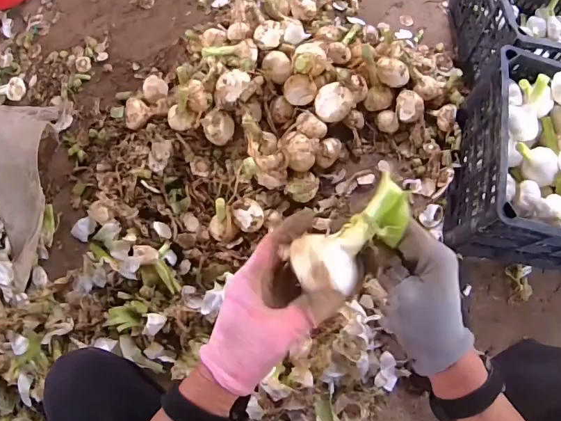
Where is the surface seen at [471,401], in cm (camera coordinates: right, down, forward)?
(15.1, 16.2, 30.0)

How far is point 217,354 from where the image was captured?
30.2cm

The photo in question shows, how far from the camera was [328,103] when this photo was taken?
0.725 m

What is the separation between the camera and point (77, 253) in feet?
2.492

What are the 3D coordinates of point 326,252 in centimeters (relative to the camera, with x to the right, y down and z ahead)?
(3.5, 3.2, 32.6)

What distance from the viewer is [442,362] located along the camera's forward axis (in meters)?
0.296

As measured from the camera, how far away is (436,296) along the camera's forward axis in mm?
303

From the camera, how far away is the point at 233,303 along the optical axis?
1.027ft

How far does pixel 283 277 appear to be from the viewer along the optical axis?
35.9 centimetres

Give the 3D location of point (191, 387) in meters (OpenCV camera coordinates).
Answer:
(-0.067, 0.135, 0.300)

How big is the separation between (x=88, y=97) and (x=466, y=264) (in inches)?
33.49

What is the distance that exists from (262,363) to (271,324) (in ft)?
0.099

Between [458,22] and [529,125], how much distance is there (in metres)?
0.421

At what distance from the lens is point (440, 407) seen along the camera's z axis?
1.034 feet

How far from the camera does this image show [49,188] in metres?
0.786
